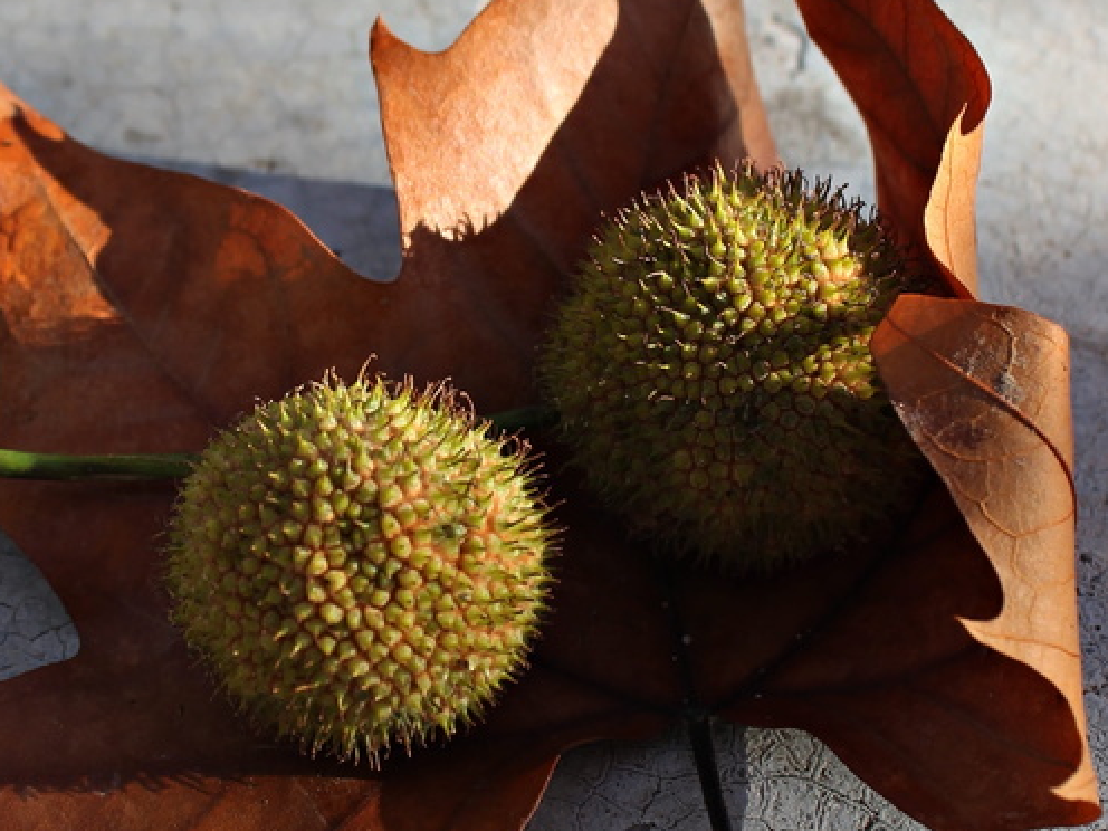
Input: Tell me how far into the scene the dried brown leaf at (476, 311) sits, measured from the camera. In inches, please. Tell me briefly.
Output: The camera is 9.7 inches from the dried brown leaf at (476, 311).
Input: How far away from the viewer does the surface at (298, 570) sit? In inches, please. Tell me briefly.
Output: Roughly 8.4 inches.
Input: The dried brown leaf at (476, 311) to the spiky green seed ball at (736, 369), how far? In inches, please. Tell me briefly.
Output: About 1.3 inches.
